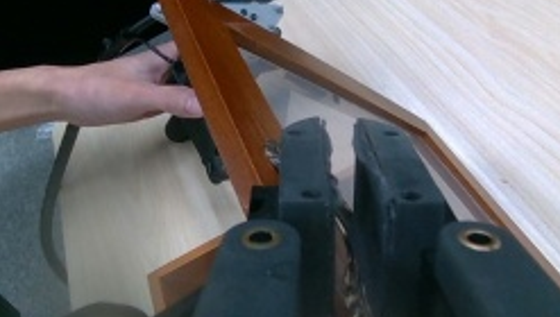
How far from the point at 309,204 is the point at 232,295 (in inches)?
0.95

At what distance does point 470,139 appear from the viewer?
365 millimetres

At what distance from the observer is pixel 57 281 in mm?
1286

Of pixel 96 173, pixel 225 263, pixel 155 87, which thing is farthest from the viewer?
pixel 96 173

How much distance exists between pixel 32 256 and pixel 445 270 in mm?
1493

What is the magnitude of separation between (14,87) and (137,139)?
0.128 meters

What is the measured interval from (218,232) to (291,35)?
0.732 ft

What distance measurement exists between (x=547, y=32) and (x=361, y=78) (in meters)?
0.159

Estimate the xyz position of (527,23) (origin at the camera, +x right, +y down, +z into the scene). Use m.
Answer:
(0.214, -0.117, 0.412)

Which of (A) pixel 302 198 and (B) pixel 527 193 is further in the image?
(B) pixel 527 193

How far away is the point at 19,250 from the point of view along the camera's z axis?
1.399 m

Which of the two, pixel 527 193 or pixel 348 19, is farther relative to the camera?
pixel 348 19

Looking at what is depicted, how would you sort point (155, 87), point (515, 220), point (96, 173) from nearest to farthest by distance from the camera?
point (515, 220), point (155, 87), point (96, 173)

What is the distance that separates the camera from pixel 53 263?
0.520 metres

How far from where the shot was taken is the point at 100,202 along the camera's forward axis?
0.446 meters

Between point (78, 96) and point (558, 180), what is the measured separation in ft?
1.129

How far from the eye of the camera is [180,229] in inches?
15.77

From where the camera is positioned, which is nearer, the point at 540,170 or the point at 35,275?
the point at 540,170

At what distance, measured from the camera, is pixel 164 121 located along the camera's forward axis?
1.587 ft

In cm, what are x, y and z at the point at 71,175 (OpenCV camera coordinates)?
(-19.9, 1.6, 47.8)

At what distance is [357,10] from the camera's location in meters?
0.493

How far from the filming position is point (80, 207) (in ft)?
1.476

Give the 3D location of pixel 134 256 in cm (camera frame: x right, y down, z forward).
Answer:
(-11.5, 7.8, 39.9)
